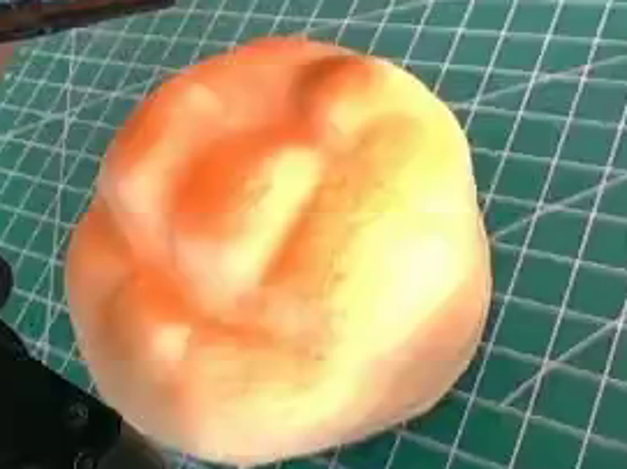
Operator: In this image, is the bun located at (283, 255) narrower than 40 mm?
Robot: No.
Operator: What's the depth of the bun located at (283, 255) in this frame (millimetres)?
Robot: Roughly 141 mm.
